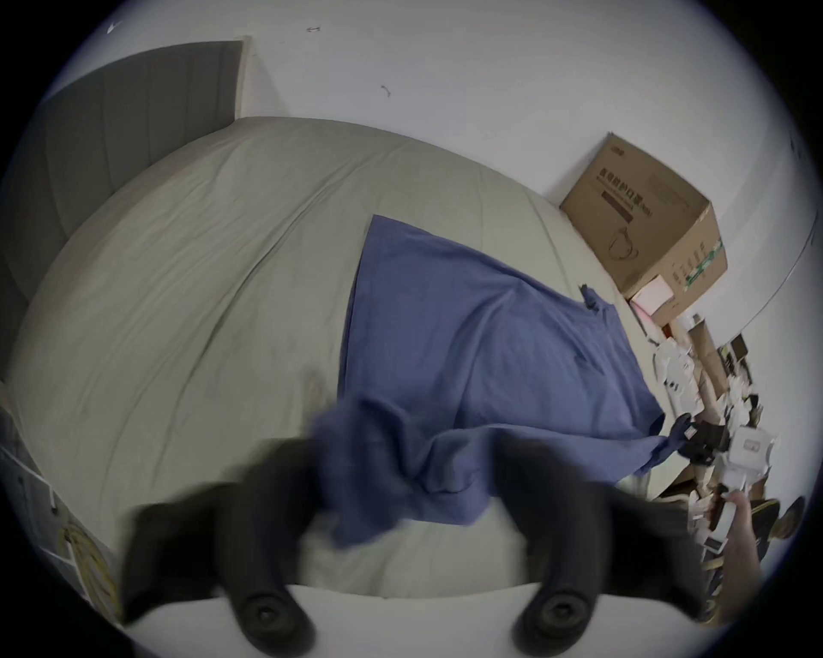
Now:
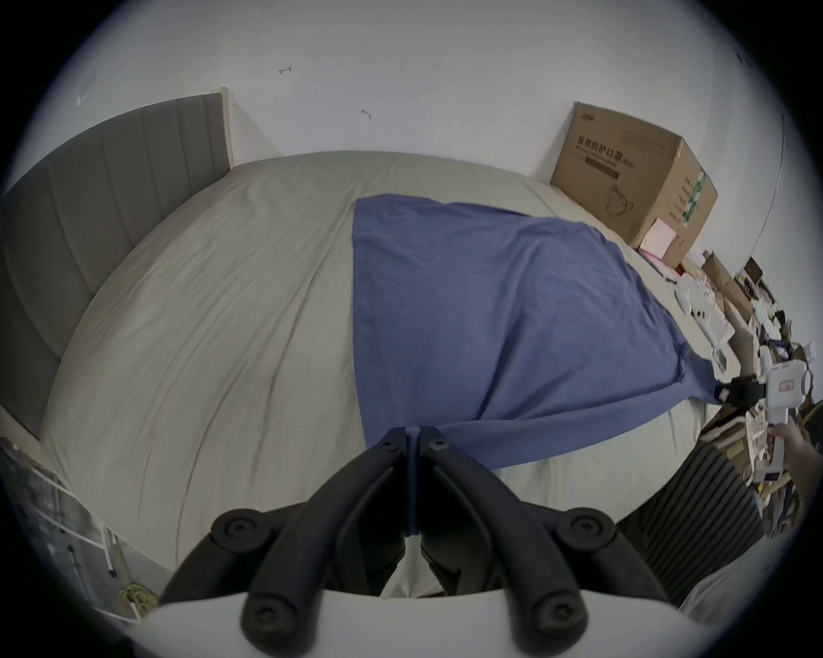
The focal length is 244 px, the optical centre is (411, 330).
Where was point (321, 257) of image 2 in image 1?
[267, 249]
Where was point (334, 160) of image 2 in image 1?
[337, 132]
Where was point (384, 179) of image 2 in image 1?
[378, 164]
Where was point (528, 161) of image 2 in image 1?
[542, 178]
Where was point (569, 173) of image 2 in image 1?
[582, 202]
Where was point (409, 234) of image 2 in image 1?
[374, 238]
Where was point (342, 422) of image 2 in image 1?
[234, 450]
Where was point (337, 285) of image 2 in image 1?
[270, 290]
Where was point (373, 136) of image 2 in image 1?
[387, 115]
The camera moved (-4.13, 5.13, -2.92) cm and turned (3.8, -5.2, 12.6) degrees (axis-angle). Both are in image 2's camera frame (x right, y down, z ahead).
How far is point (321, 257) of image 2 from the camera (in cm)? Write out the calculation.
In image 1: (267, 249)
Lens distortion: too large to triangulate
Depth by eye ≈ 28.0 cm
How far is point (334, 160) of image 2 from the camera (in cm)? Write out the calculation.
In image 1: (337, 132)
Lens distortion: too large to triangulate
Depth by eye ≈ 65.5 cm
